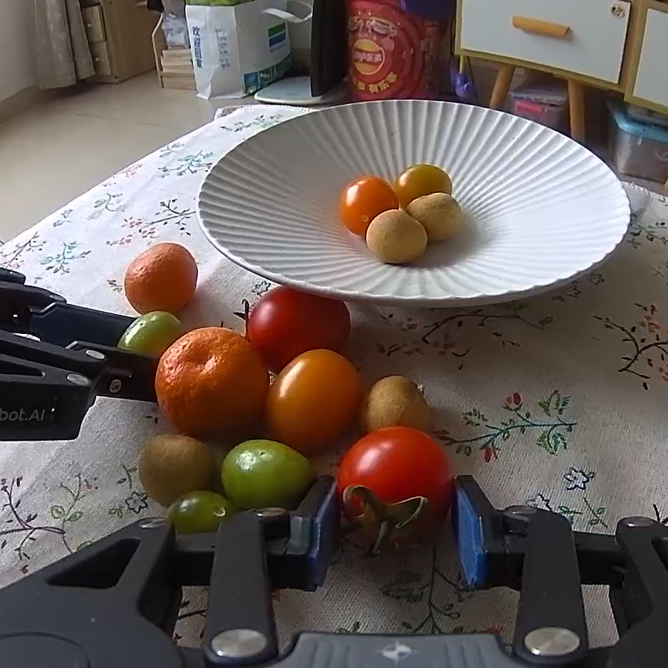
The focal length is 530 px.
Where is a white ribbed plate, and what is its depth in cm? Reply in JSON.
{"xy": [543, 204], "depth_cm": 25.5}
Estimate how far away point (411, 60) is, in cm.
114.8
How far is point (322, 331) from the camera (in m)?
0.193
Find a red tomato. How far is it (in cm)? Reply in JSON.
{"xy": [400, 464], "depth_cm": 12.8}
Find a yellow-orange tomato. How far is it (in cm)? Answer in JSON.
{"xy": [317, 393], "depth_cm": 17.1}
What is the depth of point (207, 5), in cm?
115.1
